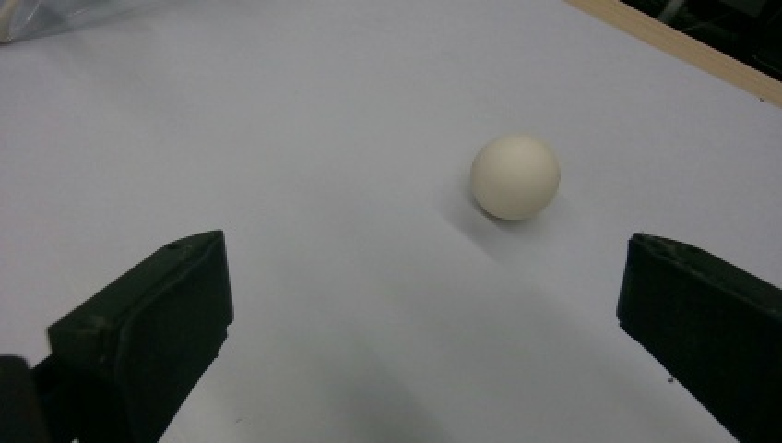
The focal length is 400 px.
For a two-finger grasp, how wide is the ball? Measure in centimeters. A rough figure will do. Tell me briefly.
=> I'd estimate 4 centimetres.
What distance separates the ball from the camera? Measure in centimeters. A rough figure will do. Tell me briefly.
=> Somewhere near 17 centimetres.
